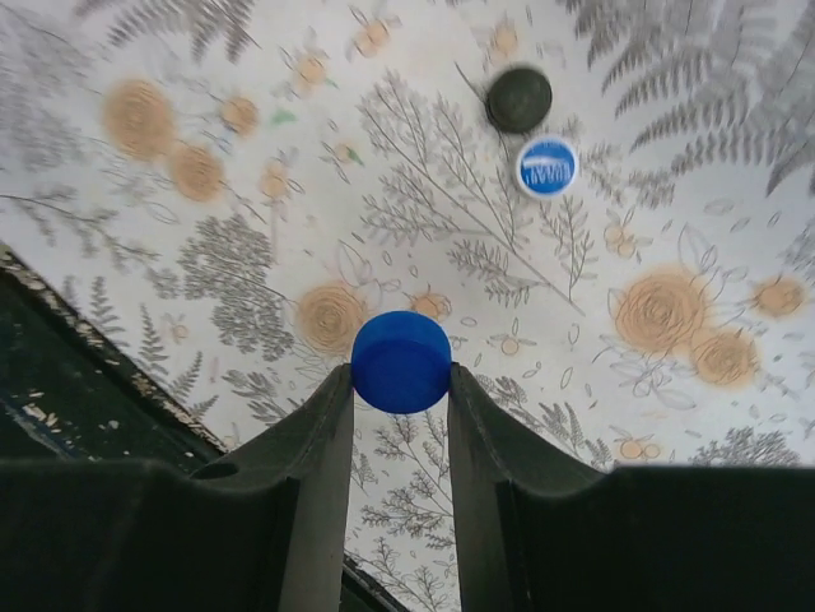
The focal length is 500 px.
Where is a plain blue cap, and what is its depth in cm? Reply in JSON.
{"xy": [400, 356], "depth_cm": 13.9}
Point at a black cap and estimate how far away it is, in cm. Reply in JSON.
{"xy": [518, 96], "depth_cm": 22.6}
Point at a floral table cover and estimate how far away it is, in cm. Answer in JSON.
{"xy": [242, 177], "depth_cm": 26.3}
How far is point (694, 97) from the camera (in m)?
0.227
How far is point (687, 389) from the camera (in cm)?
26.2
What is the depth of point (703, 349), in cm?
25.6
